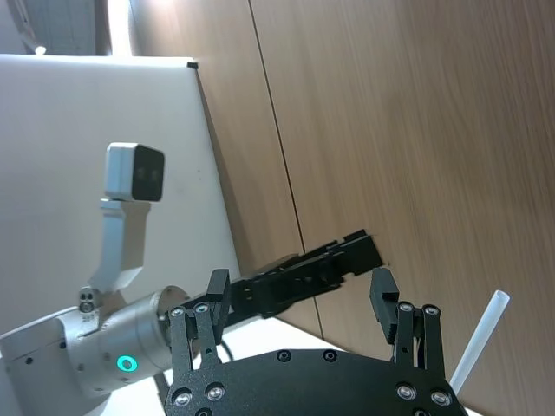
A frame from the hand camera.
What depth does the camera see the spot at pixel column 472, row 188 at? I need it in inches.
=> Measured from the camera, the spot at pixel column 472, row 188 is 12.4 inches away.
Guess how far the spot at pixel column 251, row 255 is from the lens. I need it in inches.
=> The depth of the spot at pixel column 251, row 255 is 31.0 inches.
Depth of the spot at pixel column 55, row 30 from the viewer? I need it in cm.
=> In camera coordinates, the spot at pixel column 55, row 30 has a depth of 253.6 centimetres.
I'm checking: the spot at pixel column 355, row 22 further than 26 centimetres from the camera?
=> Yes
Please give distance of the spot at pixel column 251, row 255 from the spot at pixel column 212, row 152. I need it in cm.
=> Measured point to point, the spot at pixel column 251, row 255 and the spot at pixel column 212, row 152 are 28.3 centimetres apart.
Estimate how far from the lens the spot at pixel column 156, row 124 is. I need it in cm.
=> Measured from the camera, the spot at pixel column 156, row 124 is 79.6 centimetres away.
